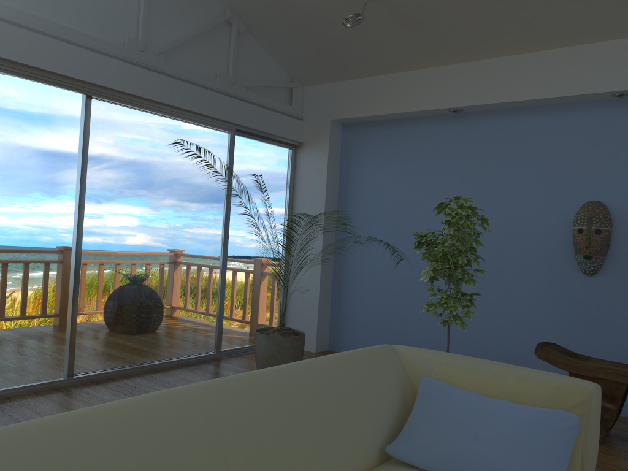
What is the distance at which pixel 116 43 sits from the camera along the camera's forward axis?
378cm

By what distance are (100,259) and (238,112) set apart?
1692 millimetres

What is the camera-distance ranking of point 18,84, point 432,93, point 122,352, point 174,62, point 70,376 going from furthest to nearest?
point 432,93, point 174,62, point 122,352, point 70,376, point 18,84

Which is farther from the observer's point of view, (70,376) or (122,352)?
(122,352)

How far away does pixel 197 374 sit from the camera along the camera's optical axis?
4091 millimetres

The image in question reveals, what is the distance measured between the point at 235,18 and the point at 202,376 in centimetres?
292

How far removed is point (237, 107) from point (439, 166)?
1.79 meters

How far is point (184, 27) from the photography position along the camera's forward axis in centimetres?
423

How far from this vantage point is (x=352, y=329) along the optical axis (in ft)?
16.8

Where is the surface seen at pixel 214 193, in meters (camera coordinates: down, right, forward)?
(-0.35, -0.83, 4.52)

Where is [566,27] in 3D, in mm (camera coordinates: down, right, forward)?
(-1413, 1718, 3703)

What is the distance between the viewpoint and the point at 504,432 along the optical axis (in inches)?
66.9

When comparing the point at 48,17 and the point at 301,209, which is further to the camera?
the point at 301,209

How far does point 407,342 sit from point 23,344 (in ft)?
9.75

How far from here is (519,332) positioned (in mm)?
4176

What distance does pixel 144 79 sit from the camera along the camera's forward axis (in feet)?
12.7

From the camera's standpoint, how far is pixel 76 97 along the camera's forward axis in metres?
3.55

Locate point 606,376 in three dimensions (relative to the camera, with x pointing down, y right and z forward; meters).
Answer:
(0.81, 1.68, 3.12)

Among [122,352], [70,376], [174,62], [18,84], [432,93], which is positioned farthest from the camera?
[432,93]

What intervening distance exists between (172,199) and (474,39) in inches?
102

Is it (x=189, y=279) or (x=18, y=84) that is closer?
(x=18, y=84)

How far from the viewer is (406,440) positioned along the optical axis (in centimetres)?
185

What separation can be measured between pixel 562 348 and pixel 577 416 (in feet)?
6.57
